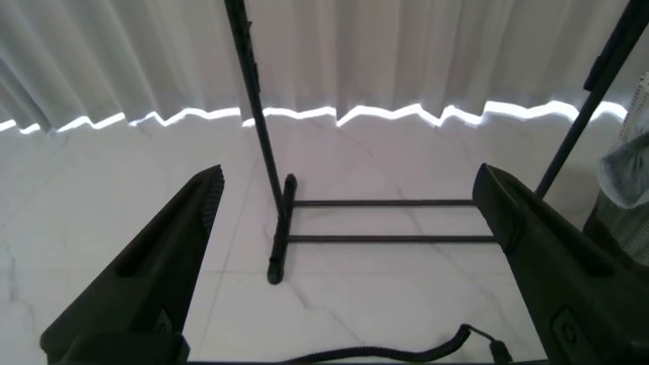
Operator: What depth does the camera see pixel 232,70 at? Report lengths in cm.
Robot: 132.2 centimetres.
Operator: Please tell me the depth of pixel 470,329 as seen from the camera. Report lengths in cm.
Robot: 75.2 centimetres.
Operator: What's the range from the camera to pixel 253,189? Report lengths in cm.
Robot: 115.3 centimetres.
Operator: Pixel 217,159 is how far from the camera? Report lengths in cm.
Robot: 126.9 centimetres.
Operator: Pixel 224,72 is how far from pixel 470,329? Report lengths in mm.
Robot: 1255 millimetres.
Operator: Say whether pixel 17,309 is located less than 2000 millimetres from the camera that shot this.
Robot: Yes.
